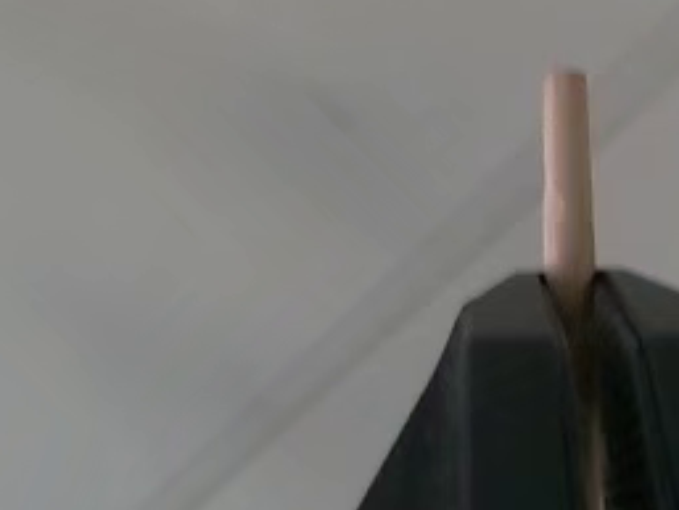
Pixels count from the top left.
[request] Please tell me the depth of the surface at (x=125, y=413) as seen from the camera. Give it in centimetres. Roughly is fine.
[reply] It's roughly 19 centimetres from the lens.
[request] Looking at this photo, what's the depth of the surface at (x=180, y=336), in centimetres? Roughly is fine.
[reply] Approximately 19 centimetres.
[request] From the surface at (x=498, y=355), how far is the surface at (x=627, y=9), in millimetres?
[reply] The distance is about 135 millimetres.
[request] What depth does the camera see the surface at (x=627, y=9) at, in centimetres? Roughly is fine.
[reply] 19 centimetres.
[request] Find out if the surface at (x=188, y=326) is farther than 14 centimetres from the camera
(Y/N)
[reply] Y
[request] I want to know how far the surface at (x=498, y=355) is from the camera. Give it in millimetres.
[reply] I'd estimate 74 millimetres.
